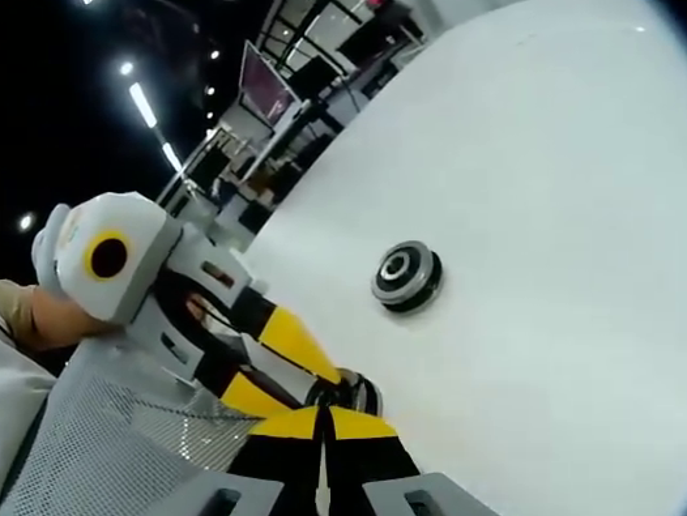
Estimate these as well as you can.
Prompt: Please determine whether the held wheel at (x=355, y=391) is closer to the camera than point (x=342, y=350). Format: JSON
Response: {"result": true}

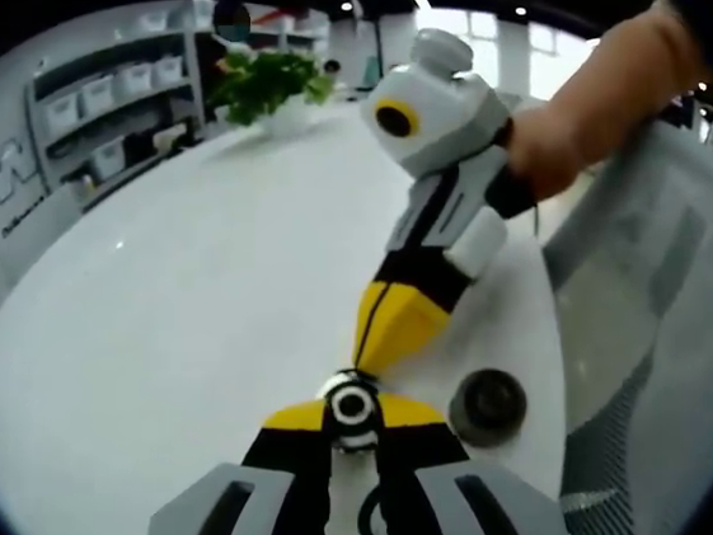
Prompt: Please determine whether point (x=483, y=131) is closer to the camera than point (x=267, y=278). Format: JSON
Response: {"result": true}

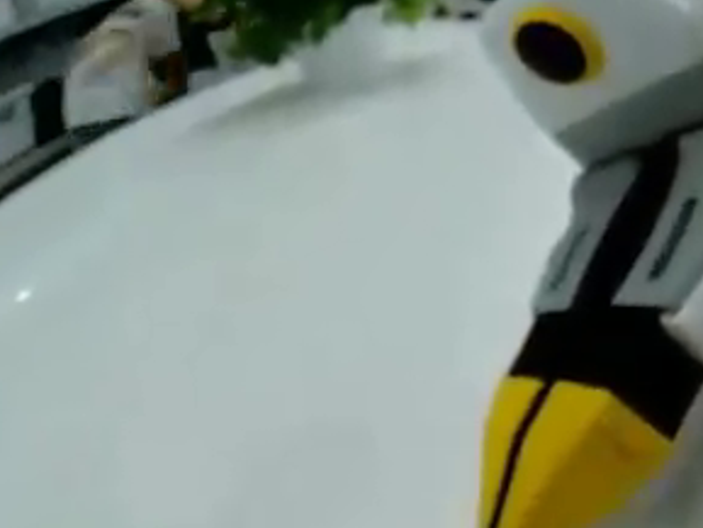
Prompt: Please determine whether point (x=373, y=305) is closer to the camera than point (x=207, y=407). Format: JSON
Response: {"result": false}

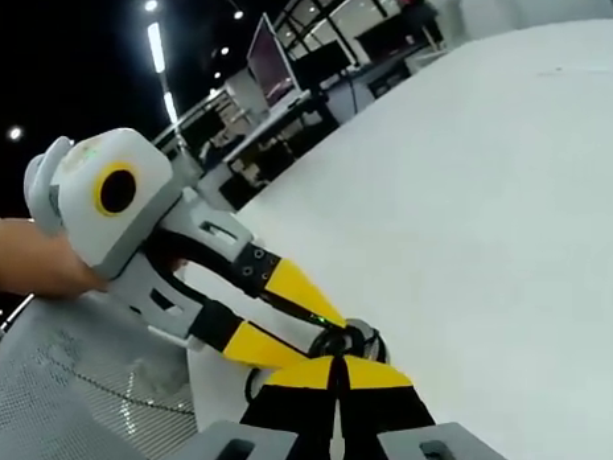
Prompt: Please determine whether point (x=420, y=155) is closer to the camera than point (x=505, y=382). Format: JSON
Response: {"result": false}

